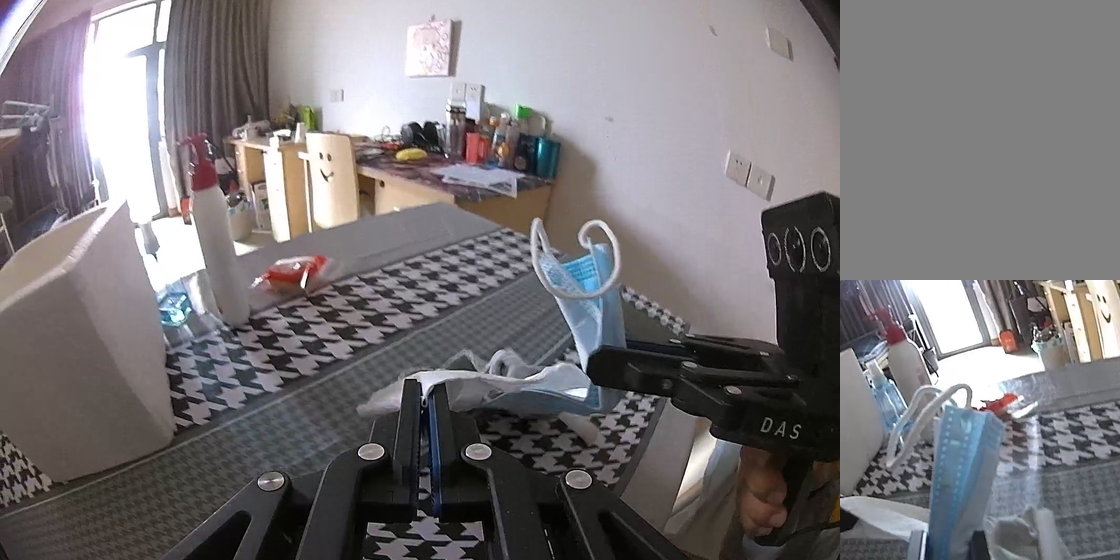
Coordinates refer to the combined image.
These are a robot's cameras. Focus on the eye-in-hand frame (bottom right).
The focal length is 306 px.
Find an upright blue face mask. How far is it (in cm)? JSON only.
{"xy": [964, 481], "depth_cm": 10.5}
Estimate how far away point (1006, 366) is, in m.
2.843
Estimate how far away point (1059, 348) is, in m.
2.291
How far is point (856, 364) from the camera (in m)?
0.433
